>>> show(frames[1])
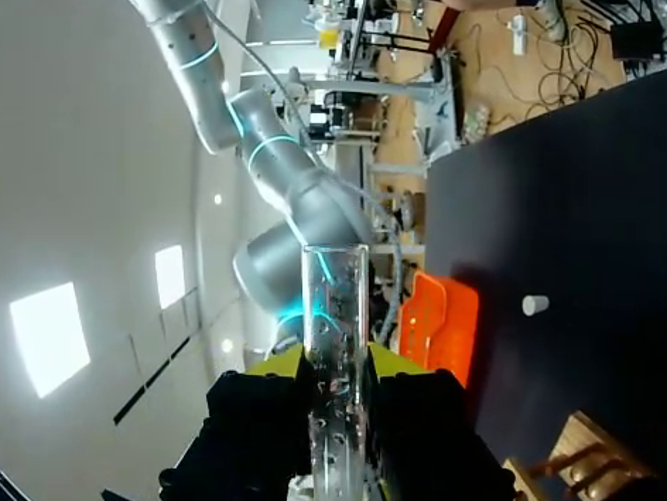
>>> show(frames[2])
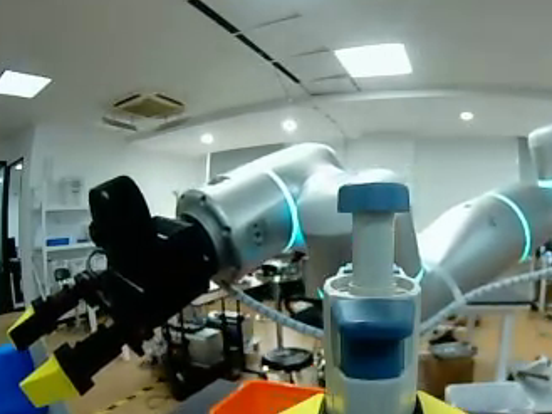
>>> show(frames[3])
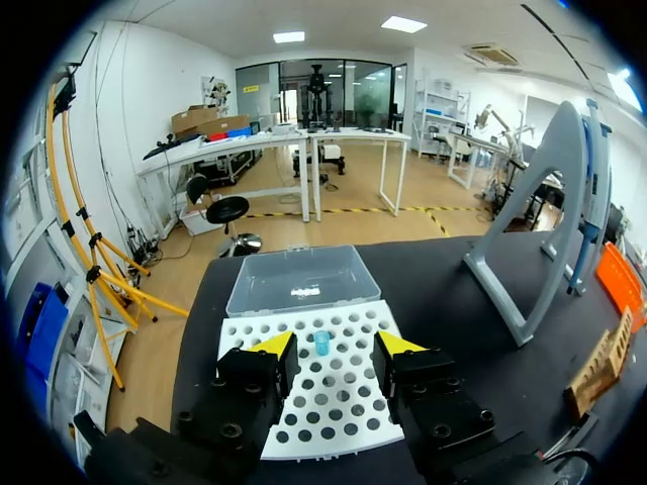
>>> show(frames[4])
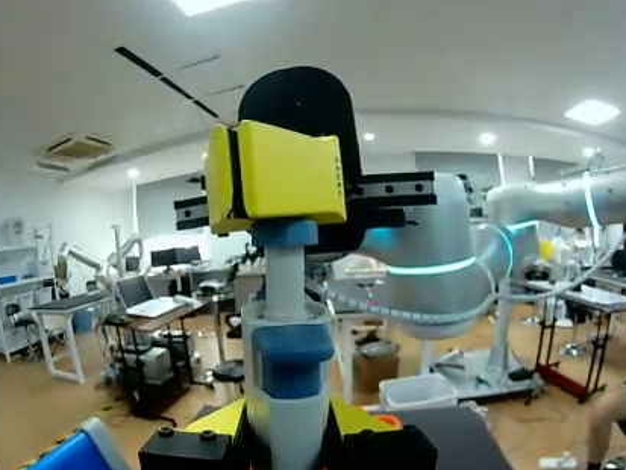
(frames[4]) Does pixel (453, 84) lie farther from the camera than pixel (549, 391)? Yes.
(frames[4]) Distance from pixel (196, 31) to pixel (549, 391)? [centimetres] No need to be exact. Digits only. 356
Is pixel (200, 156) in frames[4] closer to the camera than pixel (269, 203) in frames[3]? No.
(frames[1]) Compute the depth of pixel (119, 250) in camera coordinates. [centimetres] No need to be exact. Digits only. 201
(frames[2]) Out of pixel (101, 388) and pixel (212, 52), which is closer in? pixel (101, 388)
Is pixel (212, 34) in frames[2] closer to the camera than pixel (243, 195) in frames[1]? Yes.
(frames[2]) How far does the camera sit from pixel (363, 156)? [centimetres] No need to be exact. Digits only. 527
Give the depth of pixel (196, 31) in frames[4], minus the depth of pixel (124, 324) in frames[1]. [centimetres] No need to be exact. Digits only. -28
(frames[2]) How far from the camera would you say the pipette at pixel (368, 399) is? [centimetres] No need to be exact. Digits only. 9
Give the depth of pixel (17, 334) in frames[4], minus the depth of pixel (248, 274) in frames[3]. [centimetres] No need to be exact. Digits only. 243
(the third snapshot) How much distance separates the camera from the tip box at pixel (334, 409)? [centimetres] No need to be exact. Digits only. 10
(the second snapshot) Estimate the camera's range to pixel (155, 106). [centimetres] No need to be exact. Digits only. 409
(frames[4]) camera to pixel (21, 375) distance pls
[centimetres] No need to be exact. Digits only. 211
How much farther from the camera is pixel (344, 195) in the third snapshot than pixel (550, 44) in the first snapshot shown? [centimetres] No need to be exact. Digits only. 141
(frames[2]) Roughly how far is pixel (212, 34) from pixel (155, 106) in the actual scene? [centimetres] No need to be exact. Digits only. 177
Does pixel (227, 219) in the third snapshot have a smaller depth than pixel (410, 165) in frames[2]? Yes.
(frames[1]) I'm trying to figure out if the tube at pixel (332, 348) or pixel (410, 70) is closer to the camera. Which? tube at pixel (332, 348)
